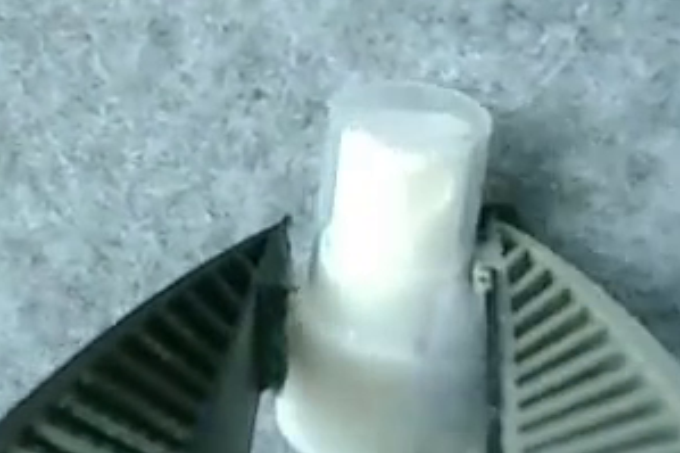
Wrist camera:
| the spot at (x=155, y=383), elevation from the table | 3 cm |
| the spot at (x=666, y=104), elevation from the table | 0 cm |
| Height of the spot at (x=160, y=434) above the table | 4 cm |
